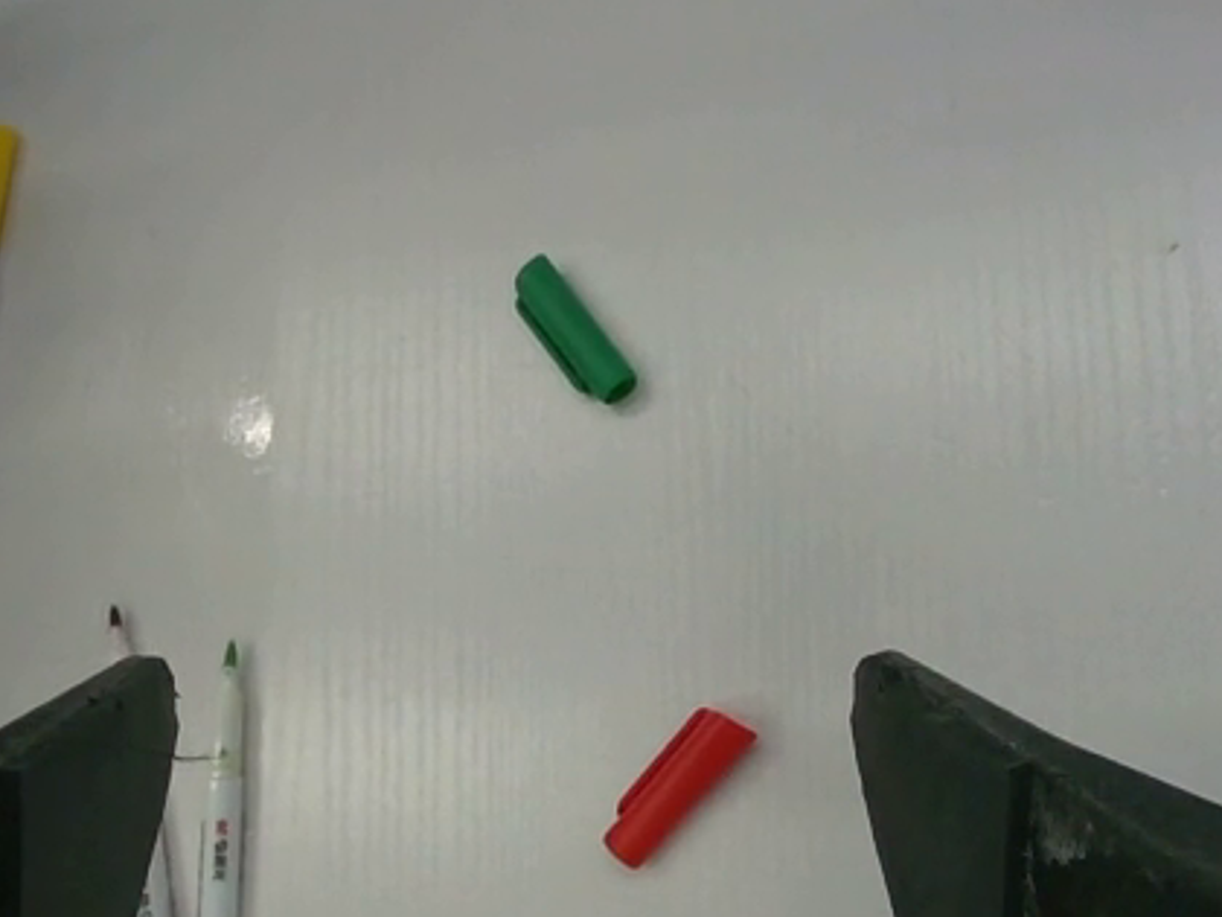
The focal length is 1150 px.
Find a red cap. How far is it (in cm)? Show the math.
Location: (676, 784)
Opposite edges: (613, 858), (734, 716)
Size in pixels = √((734 − 613)² + (858 − 716)²) = 187 px
Actual size ≈ 4.2 cm
Distance = focal length × actual size / size in pixels = 1150 × 4.2 / 187 = 25.8 cm
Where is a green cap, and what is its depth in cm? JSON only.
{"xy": [574, 330], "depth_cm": 28.1}
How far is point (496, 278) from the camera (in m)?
0.301
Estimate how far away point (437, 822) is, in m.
0.281
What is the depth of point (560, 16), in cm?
30.8
